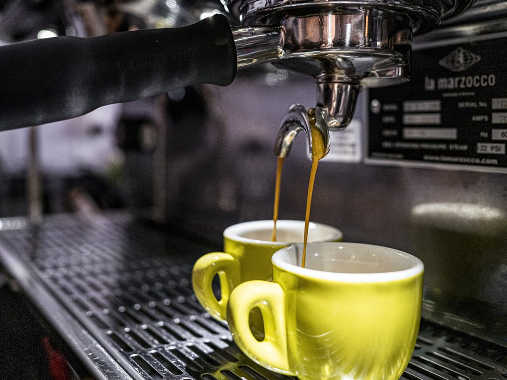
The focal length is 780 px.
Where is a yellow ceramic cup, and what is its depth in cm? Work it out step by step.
Location: (248, 257)
Edge pixels: (193, 290), (322, 224)
Size in pixels = sqrt((322 - 193)**2 + (290 - 224)**2) = 145 px
Actual size ~ 7.5 cm
Depth = focal length * actual size / size in pixels = 780 * 7.5 / 145 = 40.3 cm
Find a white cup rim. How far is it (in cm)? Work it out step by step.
Location: (350, 276)
Edge pixels: (271, 260), (423, 269)
Size in pixels = sqrt((423 - 271)**2 + (269 - 260)**2) = 152 px
Actual size ~ 6.4 cm
Depth = focal length * actual size / size in pixels = 780 * 6.4 / 152 = 32.8 cm
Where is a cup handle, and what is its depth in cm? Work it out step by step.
Location: (271, 320)
Edge pixels: (247, 281), (276, 371)
Size in pixels = sqrt((276 - 247)**2 + (371 - 281)**2) = 95 px
Actual size ~ 4.1 cm
Depth = focal length * actual size / size in pixels = 780 * 4.1 / 95 = 33.7 cm
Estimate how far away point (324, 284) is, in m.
0.327
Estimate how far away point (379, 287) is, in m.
0.324
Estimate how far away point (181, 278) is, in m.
0.526
